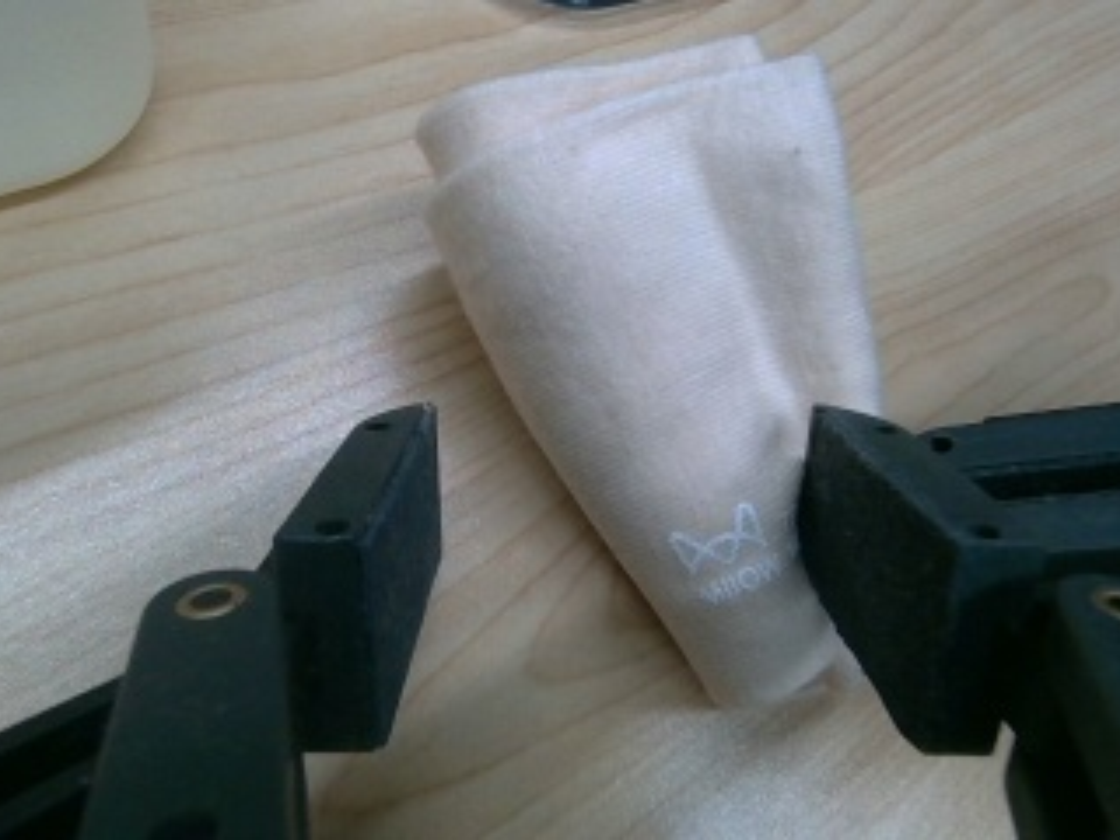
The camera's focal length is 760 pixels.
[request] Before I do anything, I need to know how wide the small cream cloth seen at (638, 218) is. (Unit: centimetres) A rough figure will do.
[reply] approximately 5 cm
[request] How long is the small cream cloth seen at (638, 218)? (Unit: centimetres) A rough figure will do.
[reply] approximately 9 cm
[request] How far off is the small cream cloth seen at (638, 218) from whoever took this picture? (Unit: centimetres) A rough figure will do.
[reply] approximately 9 cm
